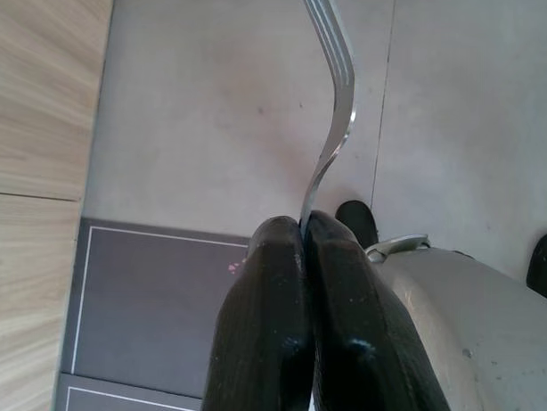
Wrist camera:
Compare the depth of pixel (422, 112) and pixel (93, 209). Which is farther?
pixel (93, 209)

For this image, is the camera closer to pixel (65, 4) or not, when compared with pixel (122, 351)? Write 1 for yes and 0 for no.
1

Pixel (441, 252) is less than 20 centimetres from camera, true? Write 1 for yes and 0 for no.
0

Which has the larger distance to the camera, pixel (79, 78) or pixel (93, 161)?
pixel (93, 161)

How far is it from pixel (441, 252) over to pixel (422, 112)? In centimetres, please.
around 47.5 centimetres

